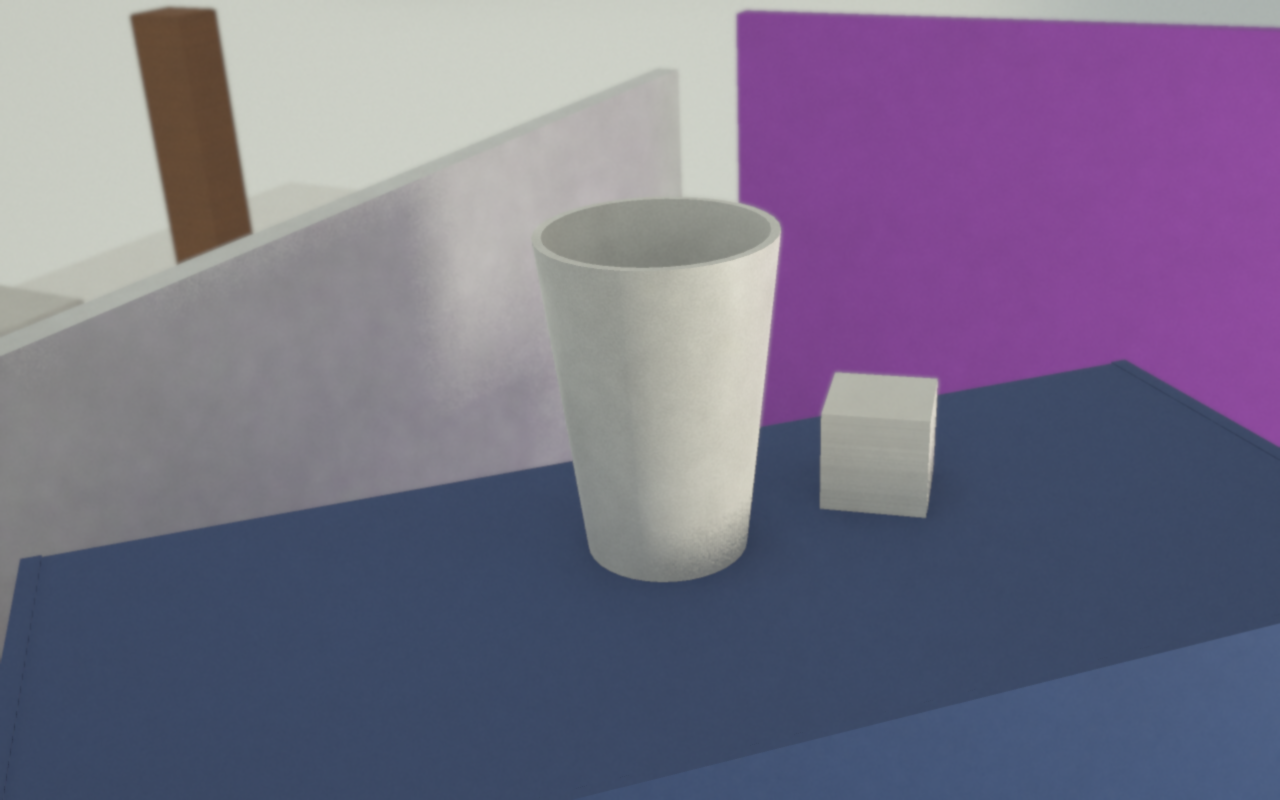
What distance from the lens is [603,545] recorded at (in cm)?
45.5

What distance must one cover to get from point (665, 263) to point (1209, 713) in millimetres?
226

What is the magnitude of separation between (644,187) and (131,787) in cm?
81.4

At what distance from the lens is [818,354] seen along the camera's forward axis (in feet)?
3.802

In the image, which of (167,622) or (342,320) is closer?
(167,622)

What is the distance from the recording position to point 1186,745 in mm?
422

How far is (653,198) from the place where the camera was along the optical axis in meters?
0.463

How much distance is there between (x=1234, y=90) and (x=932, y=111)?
0.693ft

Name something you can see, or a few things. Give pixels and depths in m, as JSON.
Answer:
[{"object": "block", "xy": [878, 444], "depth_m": 0.475}]

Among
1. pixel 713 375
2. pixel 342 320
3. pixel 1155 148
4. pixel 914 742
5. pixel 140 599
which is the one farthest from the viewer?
pixel 1155 148

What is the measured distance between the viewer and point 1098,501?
48.7 centimetres

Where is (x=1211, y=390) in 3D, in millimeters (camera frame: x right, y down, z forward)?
(426, -7, 1016)

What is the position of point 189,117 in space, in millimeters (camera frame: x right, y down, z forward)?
(-818, -513, 2474)

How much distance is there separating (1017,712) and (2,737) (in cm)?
29.1

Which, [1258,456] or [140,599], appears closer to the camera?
[140,599]

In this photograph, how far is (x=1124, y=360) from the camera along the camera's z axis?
60.1 cm

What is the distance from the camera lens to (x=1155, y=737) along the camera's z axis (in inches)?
16.38

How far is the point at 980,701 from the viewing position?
1.270 ft
